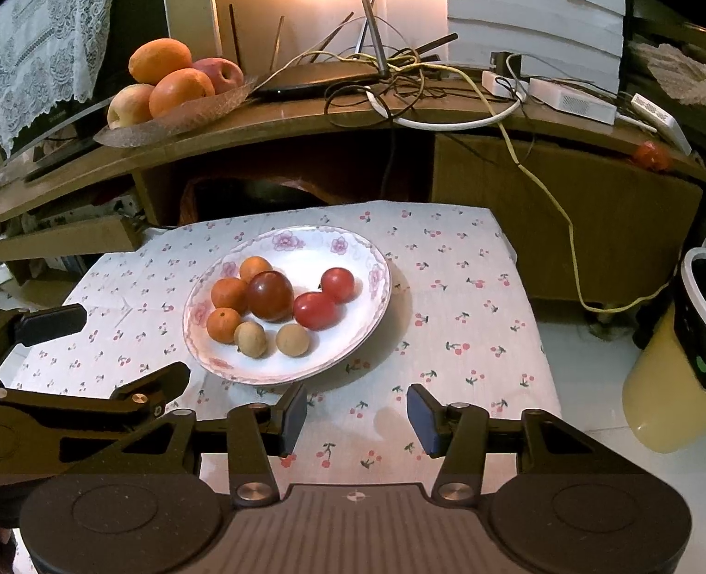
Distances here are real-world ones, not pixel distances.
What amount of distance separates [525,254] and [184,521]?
1.563 ft

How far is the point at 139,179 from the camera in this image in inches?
15.94

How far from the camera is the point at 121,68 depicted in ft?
1.470

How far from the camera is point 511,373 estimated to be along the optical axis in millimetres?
231

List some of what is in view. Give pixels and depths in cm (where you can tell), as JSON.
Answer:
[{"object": "dark red plum", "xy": [271, 295], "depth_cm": 27.4}, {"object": "white flowered plate", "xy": [356, 338], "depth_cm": 24.2}, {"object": "bin", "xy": [698, 352]}]

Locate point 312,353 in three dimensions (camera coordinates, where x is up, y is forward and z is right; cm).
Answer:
(-5.1, 25.9, -3.1)

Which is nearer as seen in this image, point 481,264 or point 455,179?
point 481,264

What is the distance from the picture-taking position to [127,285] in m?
0.367

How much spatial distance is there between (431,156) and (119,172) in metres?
0.404

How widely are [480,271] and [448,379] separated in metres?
0.124

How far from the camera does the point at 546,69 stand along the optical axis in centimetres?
49.1

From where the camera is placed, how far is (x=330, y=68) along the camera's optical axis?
1.520ft

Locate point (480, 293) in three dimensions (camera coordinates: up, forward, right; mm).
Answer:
(-5, 293, 114)

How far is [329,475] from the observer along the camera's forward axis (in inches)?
7.72

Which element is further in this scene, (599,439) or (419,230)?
(599,439)

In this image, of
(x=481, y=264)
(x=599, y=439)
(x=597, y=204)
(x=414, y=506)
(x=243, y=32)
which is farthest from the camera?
(x=243, y=32)

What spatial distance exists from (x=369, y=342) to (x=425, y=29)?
0.637 metres

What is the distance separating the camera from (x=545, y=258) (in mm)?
423
